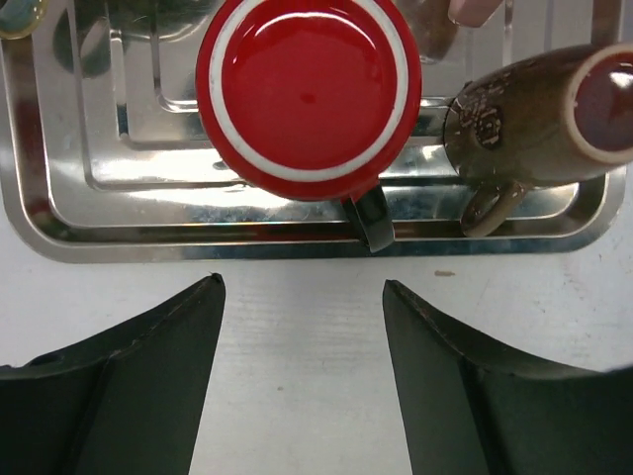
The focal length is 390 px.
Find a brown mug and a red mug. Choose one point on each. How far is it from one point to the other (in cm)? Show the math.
Brown mug: at (546, 121), depth ≈ 14.3 cm
Red mug: at (309, 84), depth ≈ 13.4 cm
Gap in the image plane ≈ 8.9 cm
Depth gap = 14.3 − 13.4 = 0.9 cm
Distance = √(gap in the image plane² + depth gap²) = √(8.9² + 0.9²) = 8.9 cm
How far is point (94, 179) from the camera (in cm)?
22.1
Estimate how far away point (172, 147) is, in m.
0.22
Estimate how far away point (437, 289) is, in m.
0.23
